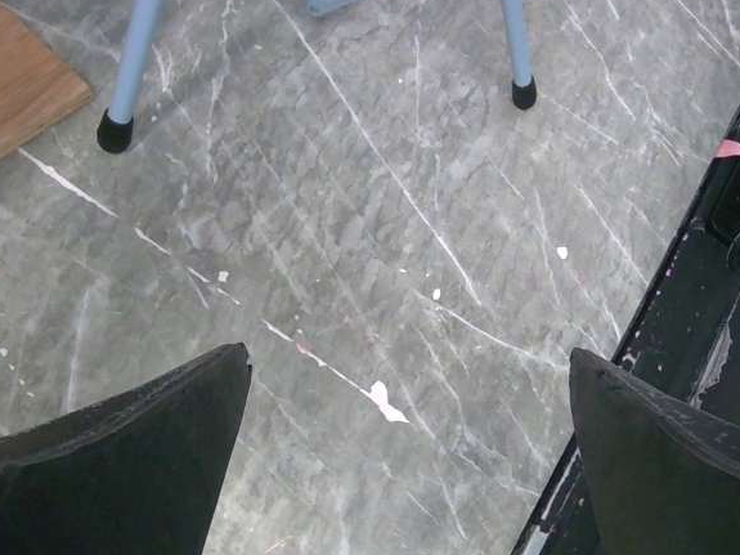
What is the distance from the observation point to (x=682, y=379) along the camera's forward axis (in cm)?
39.3

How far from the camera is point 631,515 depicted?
97 millimetres

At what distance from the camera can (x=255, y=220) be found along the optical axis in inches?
15.19

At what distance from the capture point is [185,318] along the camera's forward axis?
0.361 m

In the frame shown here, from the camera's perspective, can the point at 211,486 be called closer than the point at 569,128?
Yes

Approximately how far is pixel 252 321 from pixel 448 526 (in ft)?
0.592

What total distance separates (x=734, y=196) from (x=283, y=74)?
1.247 feet

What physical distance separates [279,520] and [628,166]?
0.375 m

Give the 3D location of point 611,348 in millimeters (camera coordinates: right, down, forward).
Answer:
(180, 53, 395)

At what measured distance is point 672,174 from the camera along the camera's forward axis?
0.449m

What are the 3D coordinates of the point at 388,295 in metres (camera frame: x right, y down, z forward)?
(0.013, 0.013, 0.383)

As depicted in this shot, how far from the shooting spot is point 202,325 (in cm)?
36.1

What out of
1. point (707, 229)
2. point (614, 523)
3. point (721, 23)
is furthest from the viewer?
point (721, 23)

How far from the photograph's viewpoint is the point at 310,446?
1.141 ft

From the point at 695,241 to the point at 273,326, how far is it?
1.116ft

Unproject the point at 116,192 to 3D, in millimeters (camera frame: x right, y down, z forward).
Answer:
(-163, -55, 379)

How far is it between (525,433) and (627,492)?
0.927 feet

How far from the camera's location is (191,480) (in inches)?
4.65

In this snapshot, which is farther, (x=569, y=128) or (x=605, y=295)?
(x=569, y=128)

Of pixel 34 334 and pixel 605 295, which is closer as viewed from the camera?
pixel 34 334

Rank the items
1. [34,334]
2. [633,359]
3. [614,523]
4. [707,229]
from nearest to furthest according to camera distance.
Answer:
[614,523]
[34,334]
[633,359]
[707,229]

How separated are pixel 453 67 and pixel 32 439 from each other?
16.69 inches

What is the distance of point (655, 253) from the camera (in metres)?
0.423
